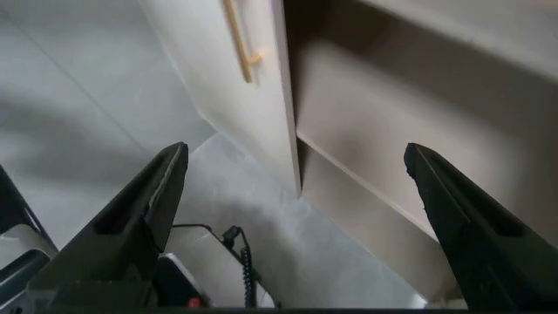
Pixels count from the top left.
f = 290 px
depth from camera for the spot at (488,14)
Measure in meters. 0.155 meters.
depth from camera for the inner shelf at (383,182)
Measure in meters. It's about 0.443 meters away.
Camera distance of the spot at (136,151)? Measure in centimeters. The camera is 84.1 centimeters from the spot at (136,151).
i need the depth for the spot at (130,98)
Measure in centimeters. It's 72.2 centimeters away.
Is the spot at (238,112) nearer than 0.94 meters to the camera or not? yes
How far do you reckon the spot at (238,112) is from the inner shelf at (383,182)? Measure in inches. I'd say 12.9 inches.
